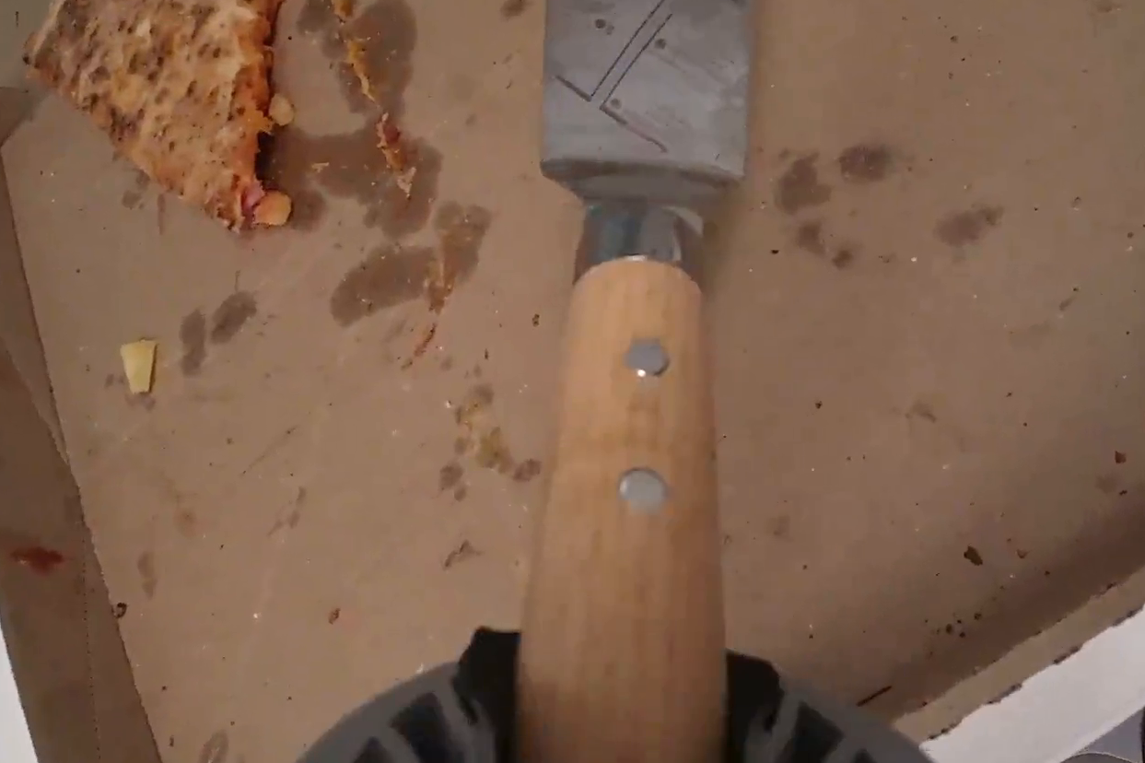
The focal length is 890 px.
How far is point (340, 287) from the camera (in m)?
0.294
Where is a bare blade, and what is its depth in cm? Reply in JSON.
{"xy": [649, 12], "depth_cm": 21.7}
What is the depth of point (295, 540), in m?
0.286
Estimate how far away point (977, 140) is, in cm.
21.6
